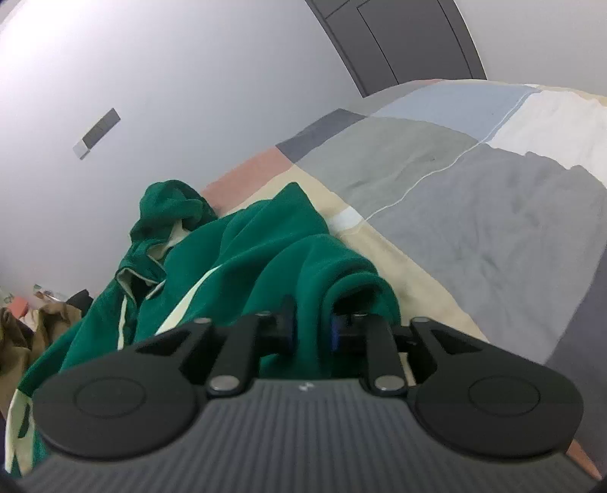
Would you say the spot at (270, 410) lies more than 68 millimetres from where the camera is? Yes or no?
no
How far from the spot at (99, 118) is the spot at (103, 149)?
about 187 millimetres
What's the extra depth of the spot at (183, 44) beyond the spot at (483, 195)?
about 997 millimetres
does the spot at (99, 118) sit further than 2000 millimetres away from the lens
Yes or no?
no
Give me the range from the camera to the spot at (122, 249).
about 1487 millimetres
Tell me how far into the scene the spot at (212, 169) sits, measured from the camera.
about 1516 millimetres
Along the viewing direction, how far away is the spot at (103, 149)?
about 1248 millimetres
